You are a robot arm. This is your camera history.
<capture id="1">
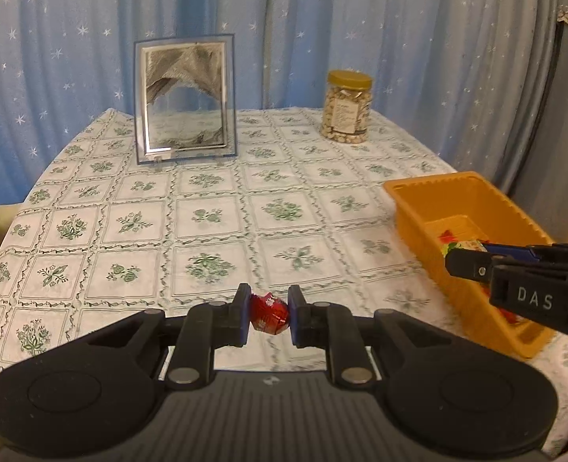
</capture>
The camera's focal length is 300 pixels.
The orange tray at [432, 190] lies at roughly 38.1cm from the camera.
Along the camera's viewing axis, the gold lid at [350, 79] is 51.1cm out.
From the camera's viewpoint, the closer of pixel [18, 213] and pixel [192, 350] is pixel [192, 350].
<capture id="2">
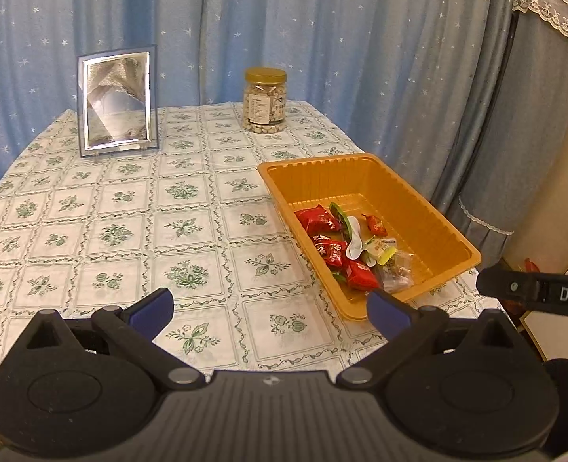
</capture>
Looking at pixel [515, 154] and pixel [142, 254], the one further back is pixel [515, 154].
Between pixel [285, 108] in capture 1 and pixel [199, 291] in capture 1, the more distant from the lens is pixel [285, 108] in capture 1.
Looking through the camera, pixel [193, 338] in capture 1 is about 7.7cm away.
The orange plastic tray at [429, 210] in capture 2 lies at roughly 38.2cm from the camera.
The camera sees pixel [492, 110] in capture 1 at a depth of 97.2cm.
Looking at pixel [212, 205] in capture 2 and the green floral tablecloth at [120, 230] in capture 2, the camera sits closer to the green floral tablecloth at [120, 230] in capture 2.
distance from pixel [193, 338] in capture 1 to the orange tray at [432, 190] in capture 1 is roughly 39.5cm
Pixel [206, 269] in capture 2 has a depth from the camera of 35.0cm.
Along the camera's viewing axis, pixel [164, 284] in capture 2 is 32.3cm out.
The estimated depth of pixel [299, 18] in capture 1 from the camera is 65.7cm.
